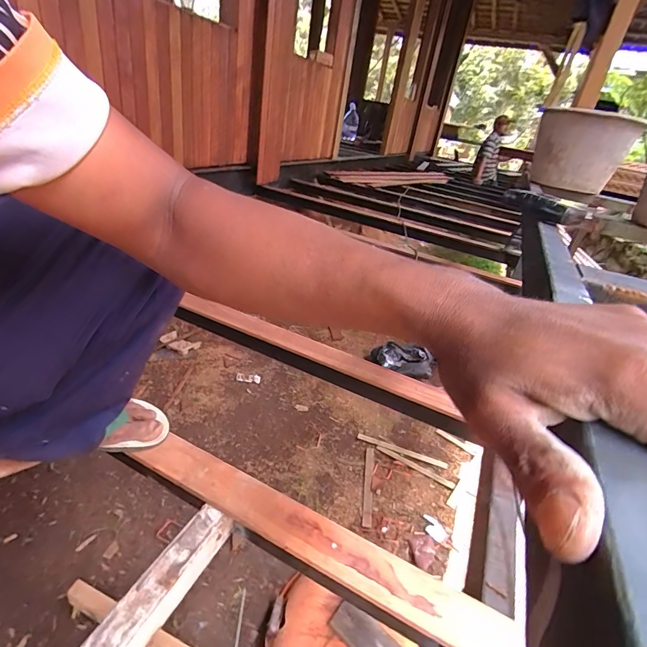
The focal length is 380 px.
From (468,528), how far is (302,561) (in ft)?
3.404

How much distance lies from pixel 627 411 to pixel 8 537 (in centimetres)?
151.1

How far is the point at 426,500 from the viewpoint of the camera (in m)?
1.360

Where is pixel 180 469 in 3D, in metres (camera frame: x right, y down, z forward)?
(-0.211, 0.215, 0.565)

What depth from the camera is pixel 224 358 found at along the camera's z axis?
6.490ft

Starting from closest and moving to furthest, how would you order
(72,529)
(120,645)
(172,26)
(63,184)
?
(63,184), (120,645), (72,529), (172,26)

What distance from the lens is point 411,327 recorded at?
0.698 feet

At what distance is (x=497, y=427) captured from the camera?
151mm

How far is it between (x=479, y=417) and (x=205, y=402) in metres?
1.650

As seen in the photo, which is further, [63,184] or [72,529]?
[72,529]

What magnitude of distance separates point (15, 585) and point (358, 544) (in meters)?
1.063

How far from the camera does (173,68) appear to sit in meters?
1.766

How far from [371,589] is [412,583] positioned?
53 mm

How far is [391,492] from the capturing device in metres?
1.390

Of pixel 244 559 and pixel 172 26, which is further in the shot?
pixel 172 26

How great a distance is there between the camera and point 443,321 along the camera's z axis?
7.75 inches

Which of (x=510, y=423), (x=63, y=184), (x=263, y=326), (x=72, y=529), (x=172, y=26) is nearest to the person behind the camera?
(x=510, y=423)

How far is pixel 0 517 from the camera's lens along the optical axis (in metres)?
1.141

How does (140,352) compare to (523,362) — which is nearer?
(523,362)

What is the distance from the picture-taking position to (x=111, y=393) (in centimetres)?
51.2

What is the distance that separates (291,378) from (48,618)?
1188 millimetres

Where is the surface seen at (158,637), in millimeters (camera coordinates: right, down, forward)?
(-385, 731, 890)

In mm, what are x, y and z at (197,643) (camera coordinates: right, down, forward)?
(-311, 791, 944)
